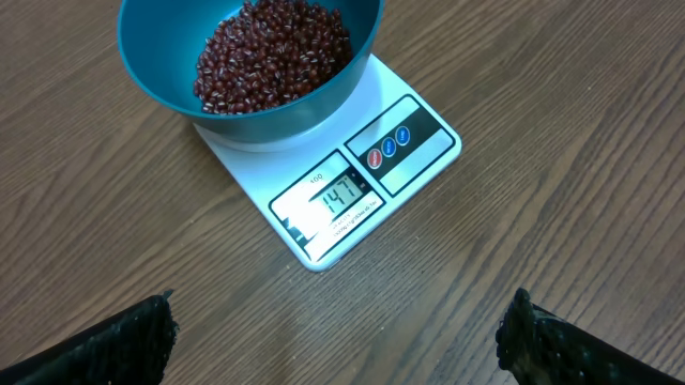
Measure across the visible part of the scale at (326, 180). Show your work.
True span ≈ 15.0 cm
Opposite edges: (254, 204), (404, 83)
Span in the image = sqrt((404 - 254)^2 + (204 - 83)^2) = 193 px
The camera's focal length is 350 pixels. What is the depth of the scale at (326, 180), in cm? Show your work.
Distance = focal length * true span / span in the image = 350 * 15.0 / 193 = 27.2 cm
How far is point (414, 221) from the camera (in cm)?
26.1
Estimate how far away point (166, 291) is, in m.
0.26
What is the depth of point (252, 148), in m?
0.26
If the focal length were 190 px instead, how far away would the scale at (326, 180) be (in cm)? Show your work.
Distance = focal length * true span / span in the image = 190 * 15.0 / 193 = 14.8 cm
